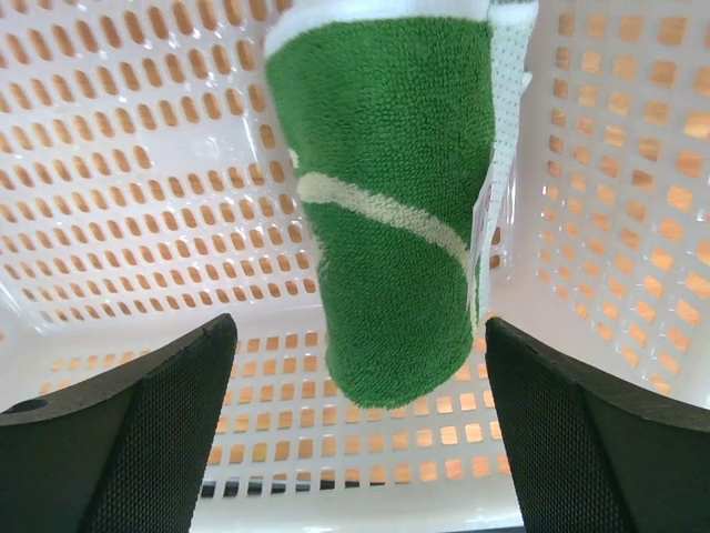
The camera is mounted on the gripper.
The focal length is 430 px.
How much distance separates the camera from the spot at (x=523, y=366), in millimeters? 113 mm
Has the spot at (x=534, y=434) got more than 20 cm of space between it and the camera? no
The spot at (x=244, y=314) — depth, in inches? 9.6 in
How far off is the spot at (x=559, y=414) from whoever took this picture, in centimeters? 9.3 cm
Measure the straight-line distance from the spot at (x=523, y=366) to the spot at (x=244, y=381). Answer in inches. 5.6 in
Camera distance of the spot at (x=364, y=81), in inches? 4.5 in
